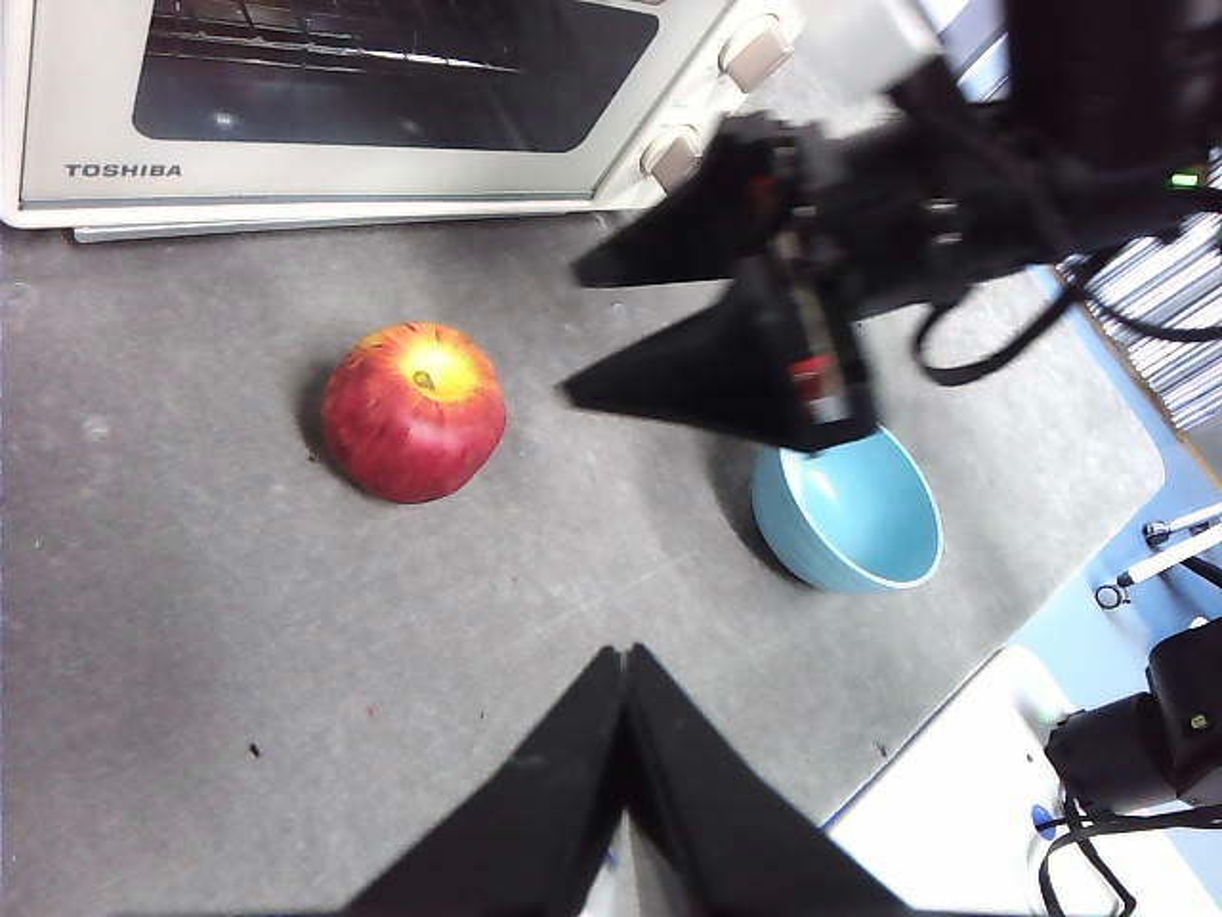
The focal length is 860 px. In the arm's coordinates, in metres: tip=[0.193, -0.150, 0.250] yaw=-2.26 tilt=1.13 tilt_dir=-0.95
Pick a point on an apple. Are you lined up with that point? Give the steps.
Apple: pixel (413, 405)
Where the gripper would land if lowered straight down: below the image
Error right in the image ≈ -0.010 m
Error up in the image ≈ 0.179 m
Image right, in the arm's axes = (cos(yaw), sin(yaw)) = (cos(-2.26), sin(-2.26)) = (-0.636, -0.772)
Image up, in the arm's axes = (-sin(yaw), cos(yaw)) = (0.772, -0.636)
Move = error right * image right + error up * image up = -0.010 * (-0.636, -0.772) + 0.179 * (0.772, -0.636) = (0.145, -0.106) m
Goal = tip + move = (0.193, -0.150) + (0.145, -0.106) = (0.338, -0.256) m
Length of the move = sqrt(0.145^2 + (-0.106)^2) = 0.180 m
Lined up (within 0.02 m)? 0.180 >= 0.02, so no
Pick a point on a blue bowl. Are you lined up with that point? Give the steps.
Blue bowl: pixel (846, 514)
Where the gripper would land if lowered straight down: below the image
Error right in the image ≈ 0.274 m
Error up in the image ≈ 0.266 m
Image right, in the arm's axes = (cos(yaw), sin(yaw)) = (cos(-2.26), sin(-2.26)) = (-0.636, -0.772)
Image up, in the arm's axes = (-sin(yaw), cos(yaw)) = (0.772, -0.636)
Move = error right * image right + error up * image up = 0.274 * (-0.636, -0.772) + 0.266 * (0.772, -0.636) = (0.031, -0.381) m
Goal = tip + move = (0.193, -0.150) + (0.031, -0.381) = (0.224, -0.531) m
Length of the move = sqrt(0.031^2 + (-0.381)^2) = 0.382 m
Lined up (within 0.02 m)? 0.382 >= 0.02, so no
